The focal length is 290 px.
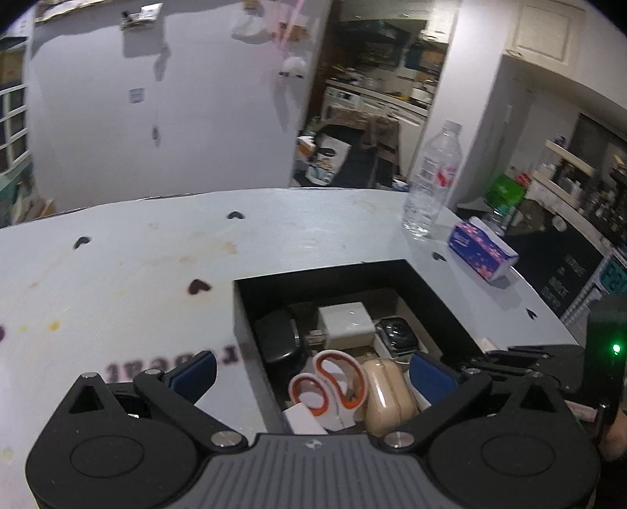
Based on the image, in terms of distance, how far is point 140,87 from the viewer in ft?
2.35

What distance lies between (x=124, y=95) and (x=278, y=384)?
43.00 inches

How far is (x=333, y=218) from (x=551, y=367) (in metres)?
0.41

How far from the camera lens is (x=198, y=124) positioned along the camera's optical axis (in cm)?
91.8

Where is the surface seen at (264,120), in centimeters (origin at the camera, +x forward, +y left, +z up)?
(101.5, 19.0, 65.5)

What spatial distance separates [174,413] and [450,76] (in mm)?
2114

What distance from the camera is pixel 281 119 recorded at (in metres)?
1.04

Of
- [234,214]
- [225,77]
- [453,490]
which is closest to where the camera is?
[453,490]

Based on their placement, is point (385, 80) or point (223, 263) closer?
point (223, 263)

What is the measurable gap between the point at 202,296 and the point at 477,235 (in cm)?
45.9

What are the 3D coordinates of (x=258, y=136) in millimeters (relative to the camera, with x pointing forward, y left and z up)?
(1051, 219, 600)

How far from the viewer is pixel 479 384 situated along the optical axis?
0.08m

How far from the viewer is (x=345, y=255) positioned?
0.42m

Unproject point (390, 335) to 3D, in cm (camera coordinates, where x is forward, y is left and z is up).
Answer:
(28.3, -7.8, -5.0)

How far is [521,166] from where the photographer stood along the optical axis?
151.9 centimetres

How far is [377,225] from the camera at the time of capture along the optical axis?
0.52 m

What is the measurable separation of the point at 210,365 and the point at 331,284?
0.19 metres

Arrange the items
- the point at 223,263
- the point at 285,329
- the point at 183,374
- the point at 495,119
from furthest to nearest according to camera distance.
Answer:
the point at 495,119, the point at 223,263, the point at 285,329, the point at 183,374

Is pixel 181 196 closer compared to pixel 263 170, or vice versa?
pixel 181 196

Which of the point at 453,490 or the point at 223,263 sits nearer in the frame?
the point at 453,490

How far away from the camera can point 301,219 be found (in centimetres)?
47.9

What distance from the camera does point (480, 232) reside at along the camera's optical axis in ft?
1.53

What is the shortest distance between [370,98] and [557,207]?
177.8cm
